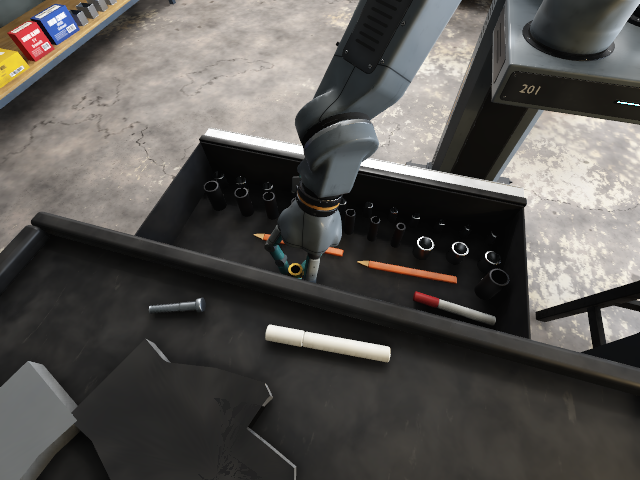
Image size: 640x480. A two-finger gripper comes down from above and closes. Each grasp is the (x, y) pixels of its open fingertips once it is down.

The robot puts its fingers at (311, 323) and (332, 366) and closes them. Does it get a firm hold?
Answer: Yes

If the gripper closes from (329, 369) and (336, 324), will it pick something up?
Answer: Yes

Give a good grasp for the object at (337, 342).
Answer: [[324, 363], [329, 327]]

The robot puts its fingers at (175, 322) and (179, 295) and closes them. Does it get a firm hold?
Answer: Yes

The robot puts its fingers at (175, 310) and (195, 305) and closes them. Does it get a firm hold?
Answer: No

